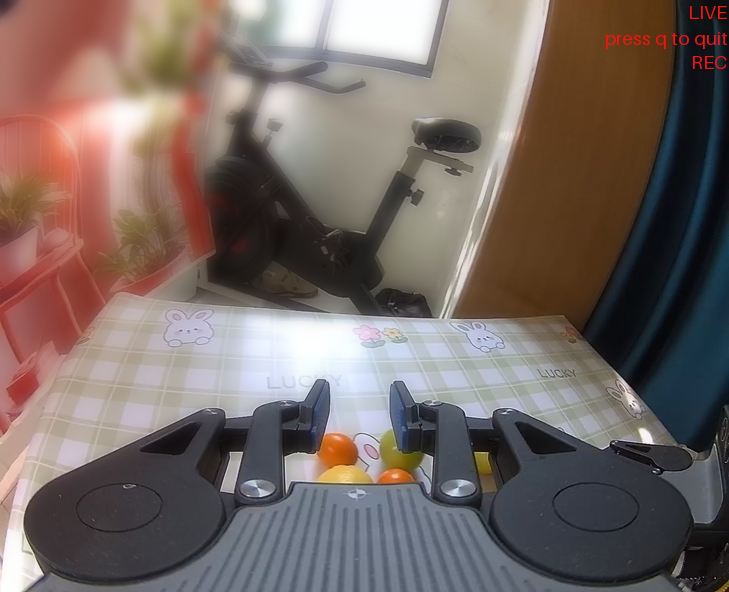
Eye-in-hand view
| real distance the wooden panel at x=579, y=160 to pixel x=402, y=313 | 913 mm |
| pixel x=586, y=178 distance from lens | 527 mm |
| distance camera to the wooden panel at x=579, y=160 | 514 mm |
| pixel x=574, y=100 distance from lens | 461 mm |
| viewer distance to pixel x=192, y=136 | 912 mm |
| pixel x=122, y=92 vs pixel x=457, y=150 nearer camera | pixel x=122, y=92 |
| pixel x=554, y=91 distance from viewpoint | 468 mm |
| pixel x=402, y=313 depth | 1335 mm |
